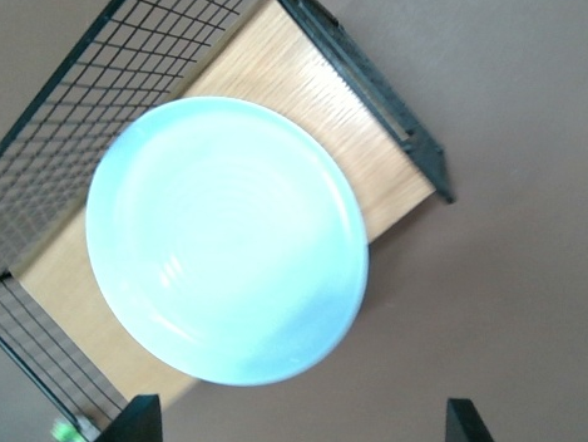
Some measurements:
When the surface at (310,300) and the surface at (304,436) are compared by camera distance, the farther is the surface at (304,436).
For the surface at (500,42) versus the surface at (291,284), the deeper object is the surface at (500,42).
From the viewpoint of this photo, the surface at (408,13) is 411 millimetres away.
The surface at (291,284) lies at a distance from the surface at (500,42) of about 270 millimetres.
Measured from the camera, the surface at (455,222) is 436 millimetres away.
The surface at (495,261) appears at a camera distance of 432 millimetres.
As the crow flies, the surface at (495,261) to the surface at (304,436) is 286 millimetres.
